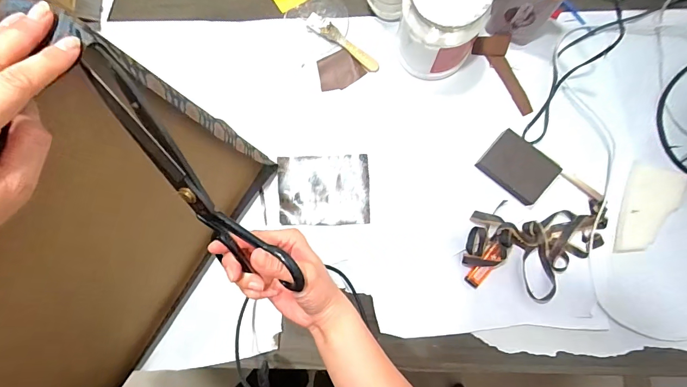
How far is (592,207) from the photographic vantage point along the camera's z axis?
0.524 m

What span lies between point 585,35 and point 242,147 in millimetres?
542

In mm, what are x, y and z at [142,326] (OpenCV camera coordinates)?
(-288, 191, 515)

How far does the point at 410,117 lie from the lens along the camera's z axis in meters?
0.555

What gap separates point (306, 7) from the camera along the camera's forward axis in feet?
1.934

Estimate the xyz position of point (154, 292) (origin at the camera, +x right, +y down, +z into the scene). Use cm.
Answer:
(-26.5, 13.9, 50.3)

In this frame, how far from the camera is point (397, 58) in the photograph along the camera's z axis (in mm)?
571

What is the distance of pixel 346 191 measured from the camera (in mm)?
556

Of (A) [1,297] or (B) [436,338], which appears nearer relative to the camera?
(A) [1,297]

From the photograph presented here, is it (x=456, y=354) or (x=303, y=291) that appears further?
(x=456, y=354)

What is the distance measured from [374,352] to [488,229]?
0.869ft

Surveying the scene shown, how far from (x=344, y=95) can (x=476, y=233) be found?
0.962 feet

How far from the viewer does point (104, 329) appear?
461mm

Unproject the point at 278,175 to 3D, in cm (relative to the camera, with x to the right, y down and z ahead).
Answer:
(-10.3, -2.8, 56.3)

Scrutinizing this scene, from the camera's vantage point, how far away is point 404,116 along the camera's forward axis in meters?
0.556

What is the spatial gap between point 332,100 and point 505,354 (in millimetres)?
456

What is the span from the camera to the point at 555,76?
54.3 centimetres

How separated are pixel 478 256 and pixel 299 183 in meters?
0.289

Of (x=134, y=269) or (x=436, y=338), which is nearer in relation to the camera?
(x=134, y=269)

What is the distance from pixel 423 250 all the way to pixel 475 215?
0.093 m

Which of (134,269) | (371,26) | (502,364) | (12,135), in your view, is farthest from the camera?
(371,26)

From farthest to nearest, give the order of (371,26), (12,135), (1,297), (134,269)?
(371,26)
(134,269)
(1,297)
(12,135)

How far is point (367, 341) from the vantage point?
0.367 m
